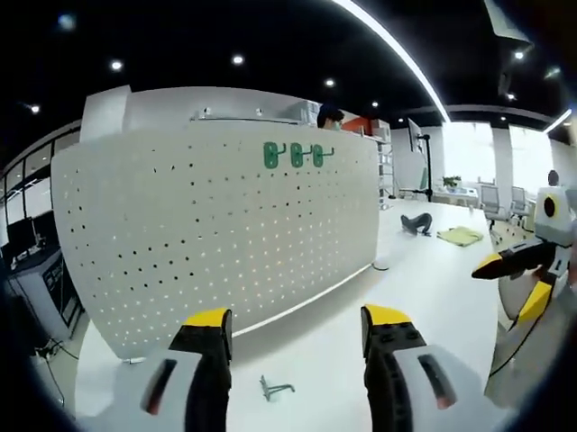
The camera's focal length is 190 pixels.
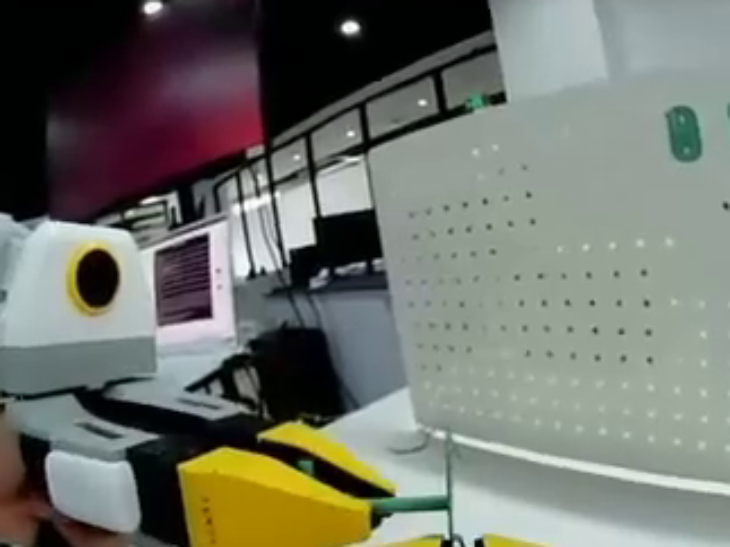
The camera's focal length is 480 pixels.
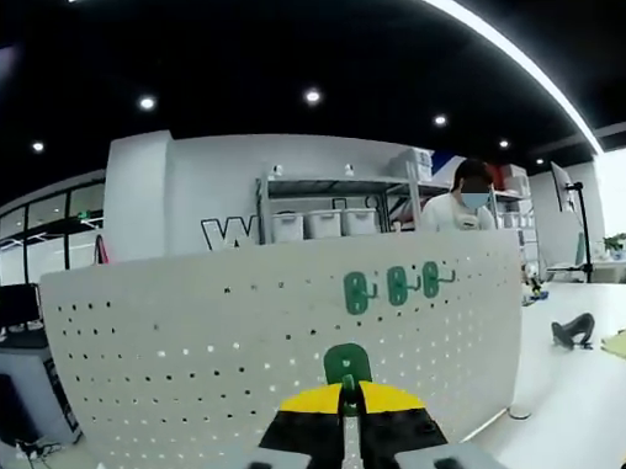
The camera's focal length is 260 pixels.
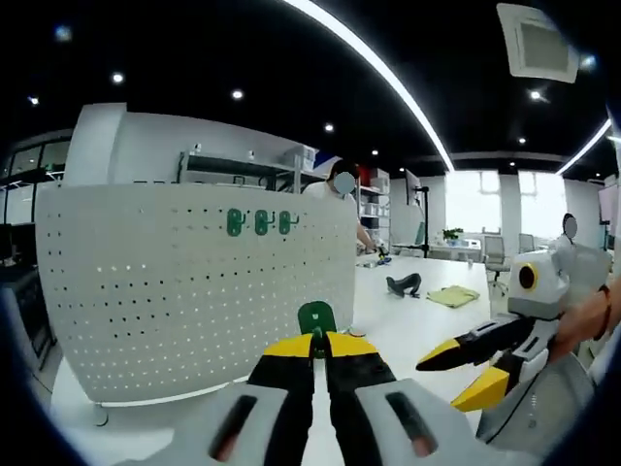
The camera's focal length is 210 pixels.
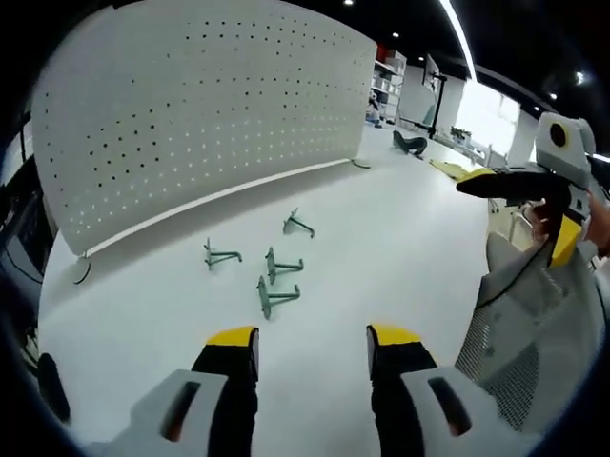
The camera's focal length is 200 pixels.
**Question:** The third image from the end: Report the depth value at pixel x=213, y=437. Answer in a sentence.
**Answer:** The estimated depth of pixel x=213, y=437 from the camera is 20.1 cm.

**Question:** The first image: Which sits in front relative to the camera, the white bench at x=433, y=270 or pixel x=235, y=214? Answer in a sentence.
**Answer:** Depth-wise, of the white bench at x=433, y=270 and pixel x=235, y=214, the nearer is pixel x=235, y=214.

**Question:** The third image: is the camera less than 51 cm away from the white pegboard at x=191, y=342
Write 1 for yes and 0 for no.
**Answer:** 1

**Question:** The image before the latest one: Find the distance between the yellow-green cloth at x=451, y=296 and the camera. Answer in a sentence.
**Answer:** The image puts the yellow-green cloth at x=451, y=296 at a depth of 73.5 cm.

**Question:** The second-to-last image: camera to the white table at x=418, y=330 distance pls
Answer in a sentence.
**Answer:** The estimated depth of the white table at x=418, y=330 from the camera is 52.4 cm.

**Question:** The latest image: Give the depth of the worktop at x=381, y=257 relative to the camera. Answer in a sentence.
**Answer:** Looking through the camera, the worktop at x=381, y=257 is about 26.2 cm away.

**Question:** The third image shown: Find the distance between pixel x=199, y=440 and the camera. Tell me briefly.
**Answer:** The camera depth at pixel x=199, y=440 is 19.4 cm.

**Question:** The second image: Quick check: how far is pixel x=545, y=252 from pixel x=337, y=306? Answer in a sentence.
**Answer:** A straight line from pixel x=545, y=252 to pixel x=337, y=306 would be 220.8 cm long.

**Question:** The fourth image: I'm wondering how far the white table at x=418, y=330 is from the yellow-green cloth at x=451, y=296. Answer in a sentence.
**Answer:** The 3D distance between the yellow-green cloth at x=451, y=296 and the white table at x=418, y=330 comes to 35.6 cm.

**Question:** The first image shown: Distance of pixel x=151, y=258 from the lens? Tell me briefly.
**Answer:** Pixel x=151, y=258 lies at roughly 20.9 cm from the camera.

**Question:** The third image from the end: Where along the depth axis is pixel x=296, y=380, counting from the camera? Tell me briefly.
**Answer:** The range from the camera to pixel x=296, y=380 is 23.3 cm.

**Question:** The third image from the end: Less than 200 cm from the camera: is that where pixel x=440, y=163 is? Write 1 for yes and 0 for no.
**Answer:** 0

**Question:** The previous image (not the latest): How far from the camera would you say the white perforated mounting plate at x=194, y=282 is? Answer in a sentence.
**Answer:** From where the picture was taken, the white perforated mounting plate at x=194, y=282 is about 27.2 cm away.

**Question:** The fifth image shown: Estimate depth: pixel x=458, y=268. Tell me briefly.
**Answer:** The z-distance from the camera to pixel x=458, y=268 is 25.7 cm.

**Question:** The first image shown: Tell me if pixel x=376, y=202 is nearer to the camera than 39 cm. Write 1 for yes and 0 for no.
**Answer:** 0

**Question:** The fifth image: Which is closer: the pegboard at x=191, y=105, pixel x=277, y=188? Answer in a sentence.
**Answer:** The nearer to the camera, of the pegboard at x=191, y=105 and pixel x=277, y=188, is the pegboard at x=191, y=105.

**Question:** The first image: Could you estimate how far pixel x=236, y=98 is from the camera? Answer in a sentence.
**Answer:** The distance between the camera and pixel x=236, y=98 comes out to 244.3 cm.

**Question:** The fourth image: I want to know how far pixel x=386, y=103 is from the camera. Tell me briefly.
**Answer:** Pixel x=386, y=103 has a depth from the camera of 261.8 cm.

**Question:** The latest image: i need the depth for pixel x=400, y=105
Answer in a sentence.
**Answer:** Judging by eye, pixel x=400, y=105 is 383.6 cm from the camera.

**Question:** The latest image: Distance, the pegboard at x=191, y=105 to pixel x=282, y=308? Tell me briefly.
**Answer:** The pegboard at x=191, y=105 and pixel x=282, y=308 are 29.6 cm apart.

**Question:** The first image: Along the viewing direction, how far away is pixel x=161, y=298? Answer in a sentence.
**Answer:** Seen from the camera, pixel x=161, y=298 lies at a depth of 22.0 cm.

